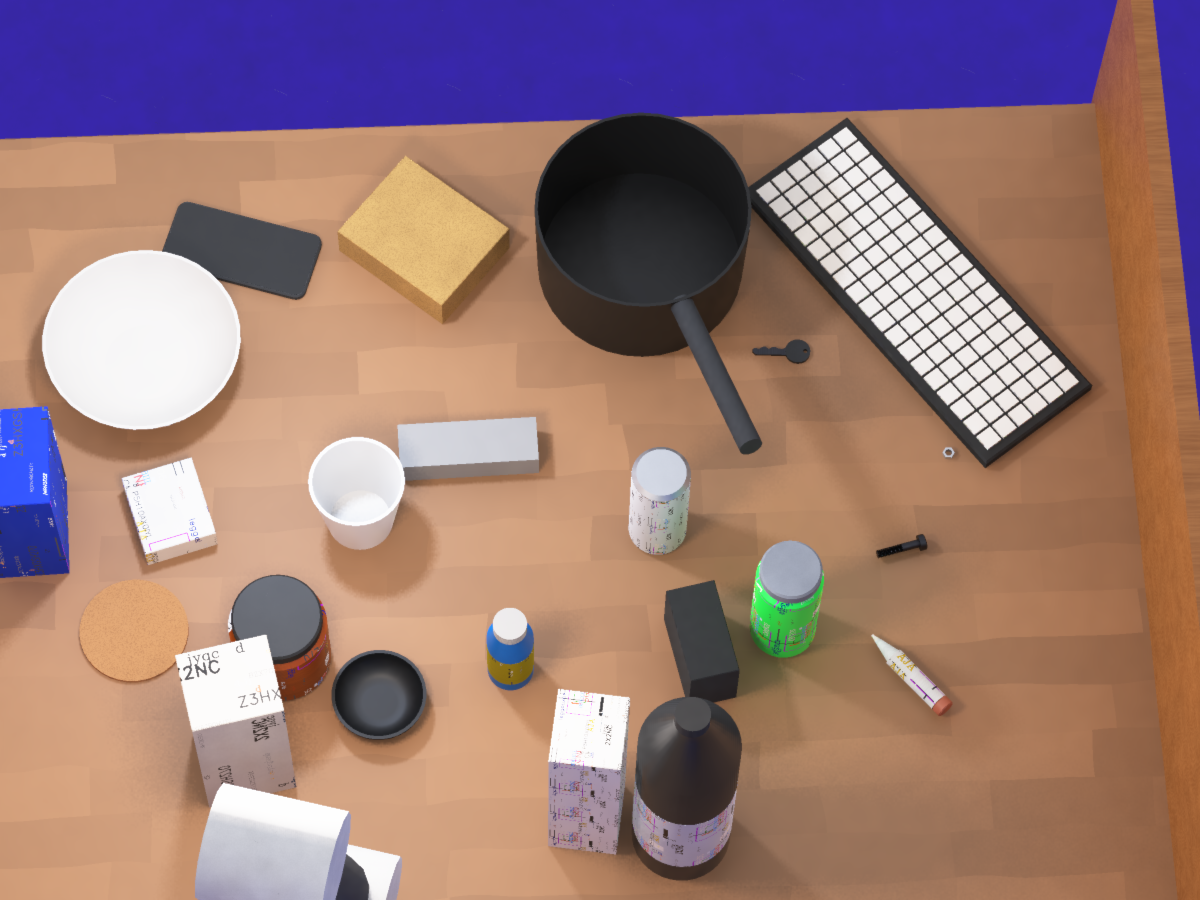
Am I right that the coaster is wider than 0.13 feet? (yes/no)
yes

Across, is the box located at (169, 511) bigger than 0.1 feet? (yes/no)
yes

